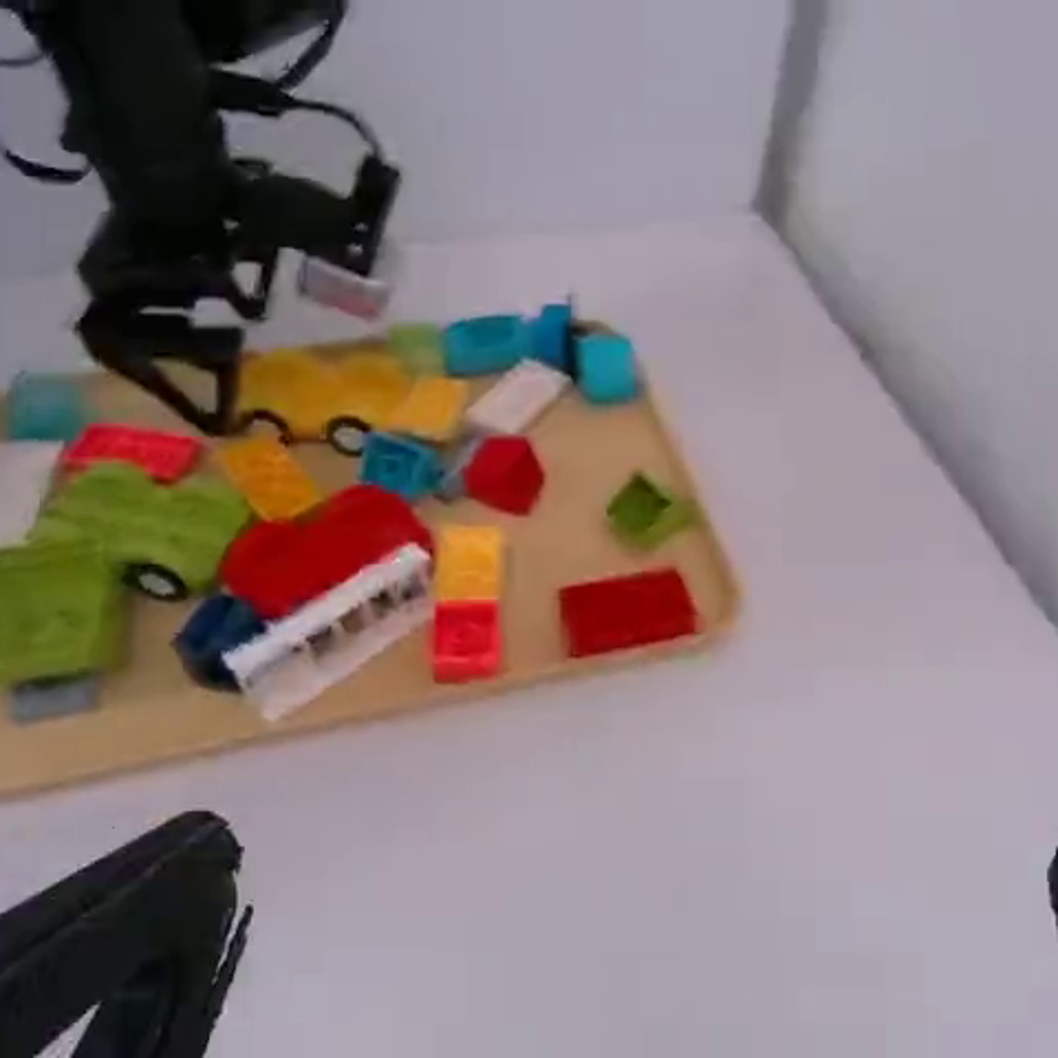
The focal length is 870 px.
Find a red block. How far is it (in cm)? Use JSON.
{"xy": [644, 607], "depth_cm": 42.6}
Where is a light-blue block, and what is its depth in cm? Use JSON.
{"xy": [609, 380], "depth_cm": 53.9}
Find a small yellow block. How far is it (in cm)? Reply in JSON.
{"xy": [256, 463], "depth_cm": 45.7}
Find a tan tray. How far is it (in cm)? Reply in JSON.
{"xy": [153, 717], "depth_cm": 38.4}
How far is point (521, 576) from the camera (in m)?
0.46
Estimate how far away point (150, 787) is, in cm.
36.7
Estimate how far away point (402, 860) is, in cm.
35.8
